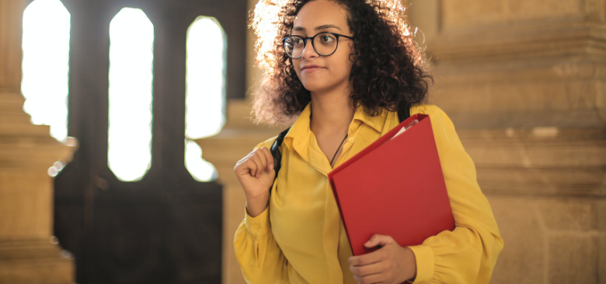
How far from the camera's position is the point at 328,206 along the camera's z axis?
1.48 metres

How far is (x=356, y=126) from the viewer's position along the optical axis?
158cm

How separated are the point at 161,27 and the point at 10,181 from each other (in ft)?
11.4

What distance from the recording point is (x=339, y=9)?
158 cm

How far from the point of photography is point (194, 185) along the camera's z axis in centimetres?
708

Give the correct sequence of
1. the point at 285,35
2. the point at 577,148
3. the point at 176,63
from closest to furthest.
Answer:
the point at 285,35
the point at 577,148
the point at 176,63

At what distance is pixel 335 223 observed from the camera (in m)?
1.47

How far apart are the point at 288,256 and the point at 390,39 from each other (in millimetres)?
684

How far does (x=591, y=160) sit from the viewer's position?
2121 mm

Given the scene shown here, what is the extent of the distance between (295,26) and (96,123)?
5.27 meters

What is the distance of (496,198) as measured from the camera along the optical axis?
2357 millimetres

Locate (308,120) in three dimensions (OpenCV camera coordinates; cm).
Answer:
(1, -6, 167)

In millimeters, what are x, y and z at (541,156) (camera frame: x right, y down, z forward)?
(927, 54, 2229)

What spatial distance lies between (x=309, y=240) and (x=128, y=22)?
5741 mm

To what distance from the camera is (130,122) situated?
21.8 ft

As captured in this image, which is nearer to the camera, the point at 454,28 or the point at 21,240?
the point at 454,28

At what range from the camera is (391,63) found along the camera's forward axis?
5.33ft

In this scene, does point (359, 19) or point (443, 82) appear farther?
point (443, 82)

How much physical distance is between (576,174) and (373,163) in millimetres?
1298

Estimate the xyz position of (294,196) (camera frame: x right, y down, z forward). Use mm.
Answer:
(-22, 148, 1560)

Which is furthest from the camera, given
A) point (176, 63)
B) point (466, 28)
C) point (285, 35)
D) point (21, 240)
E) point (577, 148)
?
point (176, 63)

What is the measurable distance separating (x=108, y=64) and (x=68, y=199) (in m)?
1.55

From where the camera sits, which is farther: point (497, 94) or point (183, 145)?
point (183, 145)
